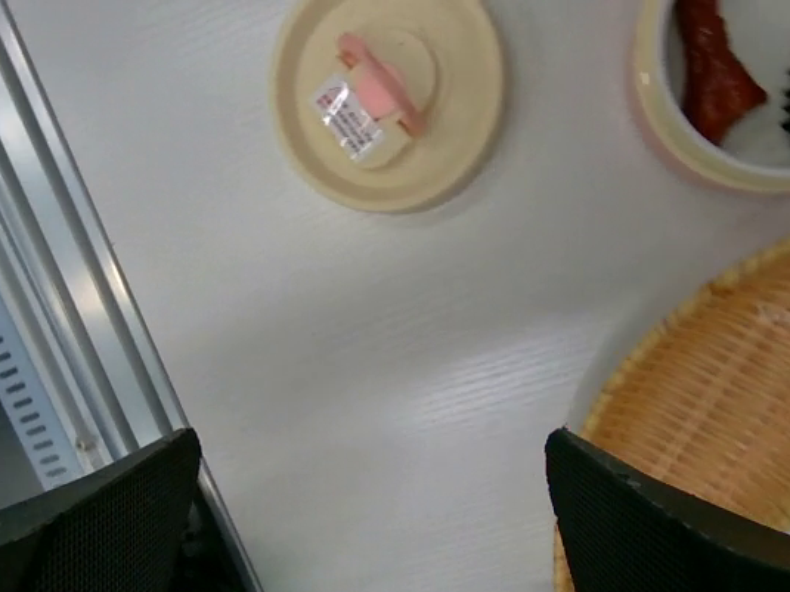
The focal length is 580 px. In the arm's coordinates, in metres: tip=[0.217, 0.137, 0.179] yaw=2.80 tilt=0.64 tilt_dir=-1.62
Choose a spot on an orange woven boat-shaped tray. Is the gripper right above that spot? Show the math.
Orange woven boat-shaped tray: at (731, 405)
Spot straight below the gripper: (438, 314)
Gap right in the image ≈ 0.147 m
Gap up in the image ≈ -0.037 m
Image right, in the arm's axes = (cos(yaw), sin(yaw)) = (cos(2.80), sin(2.80)) = (-0.942, 0.335)
Image up, in the arm's axes = (-sin(yaw), cos(yaw)) = (-0.335, -0.942)
Move = gap right * image right + gap up * image up = 0.147 * (-0.942, 0.335) + (-0.037) * (-0.335, -0.942) = (-0.126, 0.084) m
New position = tip + move = (0.217, 0.137) + (-0.126, 0.084) = (0.091, 0.221) m
Length of the move = sqrt((-0.126)^2 + 0.084^2) = 0.151 m
Lined up (within 0.02 m)? 0.151 >= 0.02, so no
